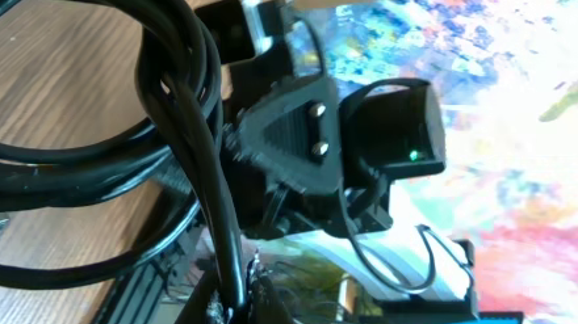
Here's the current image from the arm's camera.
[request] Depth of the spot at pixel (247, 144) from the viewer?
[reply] 7.7 in
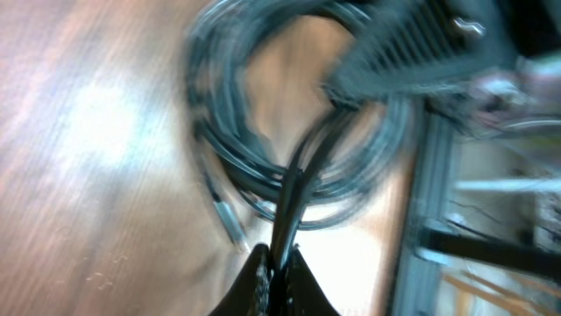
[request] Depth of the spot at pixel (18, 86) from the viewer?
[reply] 7.9 in
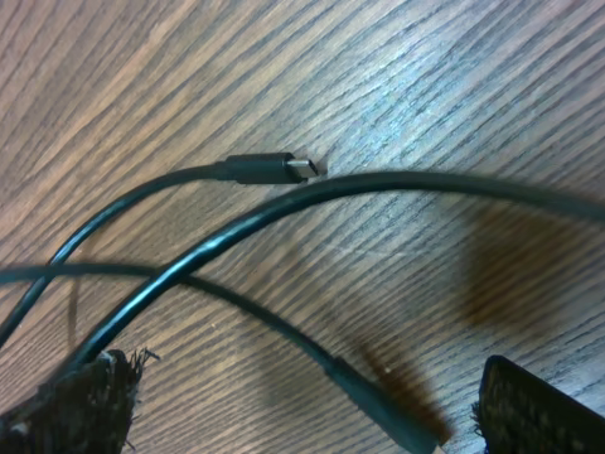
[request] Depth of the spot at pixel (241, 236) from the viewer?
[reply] 5.6 in
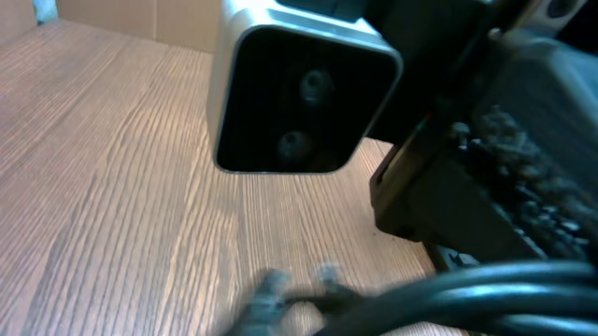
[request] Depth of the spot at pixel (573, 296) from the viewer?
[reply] 2.0 in
